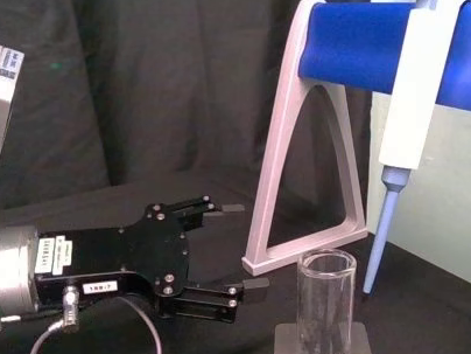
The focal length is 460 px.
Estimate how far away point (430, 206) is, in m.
0.909
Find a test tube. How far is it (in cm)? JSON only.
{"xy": [323, 345], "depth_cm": 14.1}
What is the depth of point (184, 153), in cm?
77.8
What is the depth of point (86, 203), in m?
0.657
